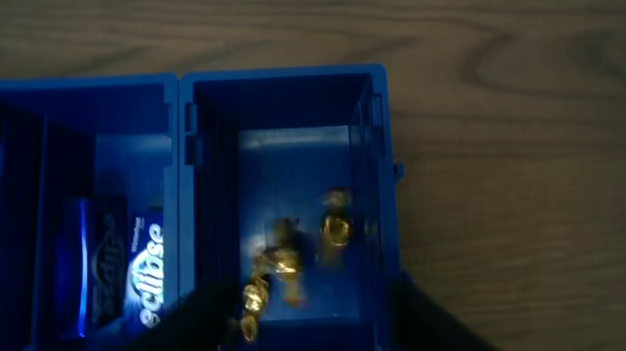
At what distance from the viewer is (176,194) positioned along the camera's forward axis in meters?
0.150

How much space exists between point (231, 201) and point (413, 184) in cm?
12.9

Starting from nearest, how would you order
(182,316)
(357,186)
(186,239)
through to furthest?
(182,316), (186,239), (357,186)

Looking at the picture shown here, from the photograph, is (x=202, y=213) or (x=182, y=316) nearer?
(x=182, y=316)

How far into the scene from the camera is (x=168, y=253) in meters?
0.146

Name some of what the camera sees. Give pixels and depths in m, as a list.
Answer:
- blue tray [383,175]: 0.147 m

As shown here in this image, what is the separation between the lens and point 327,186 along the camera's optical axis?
0.229m

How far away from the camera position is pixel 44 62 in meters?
0.242

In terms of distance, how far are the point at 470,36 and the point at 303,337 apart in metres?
0.254

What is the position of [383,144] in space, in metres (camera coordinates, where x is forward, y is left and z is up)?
(0.150, -0.033, 0.014)

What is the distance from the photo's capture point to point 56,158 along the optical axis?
193 millimetres

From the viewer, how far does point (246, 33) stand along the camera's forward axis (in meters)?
0.249

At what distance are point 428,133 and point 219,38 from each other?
6.86 inches

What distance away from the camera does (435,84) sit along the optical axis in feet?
0.810

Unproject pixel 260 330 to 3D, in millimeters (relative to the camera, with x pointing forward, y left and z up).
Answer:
(210, 34, -101)

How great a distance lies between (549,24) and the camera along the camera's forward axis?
25.6cm

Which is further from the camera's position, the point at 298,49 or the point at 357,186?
the point at 298,49

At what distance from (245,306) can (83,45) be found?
8.96 inches
